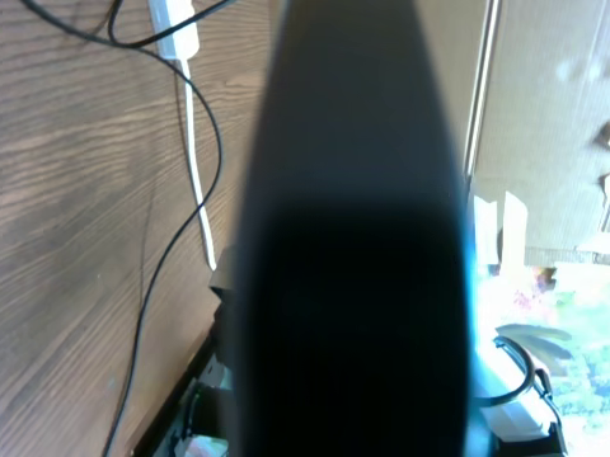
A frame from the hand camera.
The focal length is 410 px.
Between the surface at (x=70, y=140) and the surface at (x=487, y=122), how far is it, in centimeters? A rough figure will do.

77cm

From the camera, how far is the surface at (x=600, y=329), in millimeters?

986mm

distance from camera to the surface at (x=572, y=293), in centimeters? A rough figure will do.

96cm

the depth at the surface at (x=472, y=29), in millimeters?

784mm

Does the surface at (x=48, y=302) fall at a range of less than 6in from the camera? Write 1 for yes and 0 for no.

0

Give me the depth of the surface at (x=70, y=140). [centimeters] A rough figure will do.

36cm

